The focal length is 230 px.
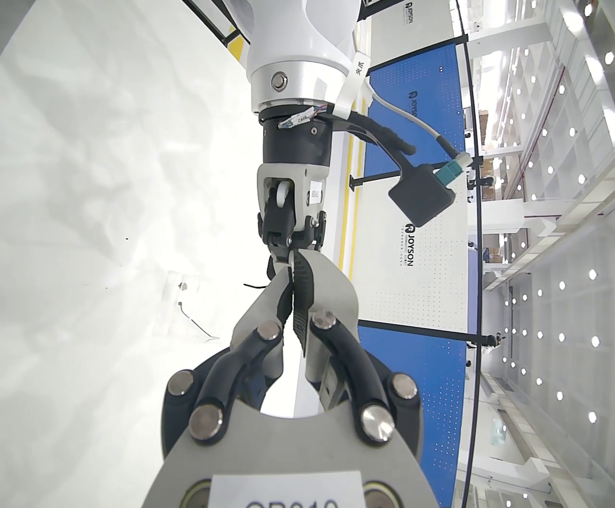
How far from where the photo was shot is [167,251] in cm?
32.0

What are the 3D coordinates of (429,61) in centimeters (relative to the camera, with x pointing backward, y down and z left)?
(-202.6, -186.7, -126.8)

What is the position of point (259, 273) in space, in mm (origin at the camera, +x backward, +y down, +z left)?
(-473, 33, 76)

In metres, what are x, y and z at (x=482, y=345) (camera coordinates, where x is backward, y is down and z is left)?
(-1.529, 0.586, -1.266)

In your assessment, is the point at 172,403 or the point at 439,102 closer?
the point at 172,403

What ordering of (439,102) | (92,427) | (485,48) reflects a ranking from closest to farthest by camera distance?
1. (92,427)
2. (439,102)
3. (485,48)

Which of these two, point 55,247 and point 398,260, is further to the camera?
point 398,260

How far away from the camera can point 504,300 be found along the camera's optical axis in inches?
225.78

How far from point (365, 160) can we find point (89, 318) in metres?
2.393

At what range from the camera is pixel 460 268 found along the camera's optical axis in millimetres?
1655

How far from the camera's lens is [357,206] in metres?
2.156

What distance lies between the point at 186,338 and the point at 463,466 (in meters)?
2.215

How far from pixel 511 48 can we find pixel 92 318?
20.034 feet

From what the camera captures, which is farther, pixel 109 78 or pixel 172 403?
pixel 109 78

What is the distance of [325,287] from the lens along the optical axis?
0.104 m

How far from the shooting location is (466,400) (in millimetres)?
1562

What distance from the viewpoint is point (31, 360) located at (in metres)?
0.209

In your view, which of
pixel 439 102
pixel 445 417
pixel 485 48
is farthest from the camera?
pixel 485 48

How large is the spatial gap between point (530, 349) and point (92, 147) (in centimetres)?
781.5

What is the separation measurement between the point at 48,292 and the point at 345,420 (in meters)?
0.299

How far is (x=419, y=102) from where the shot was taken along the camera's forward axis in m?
2.030

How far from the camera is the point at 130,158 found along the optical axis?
277 mm

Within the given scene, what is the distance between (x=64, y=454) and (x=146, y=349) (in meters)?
0.123
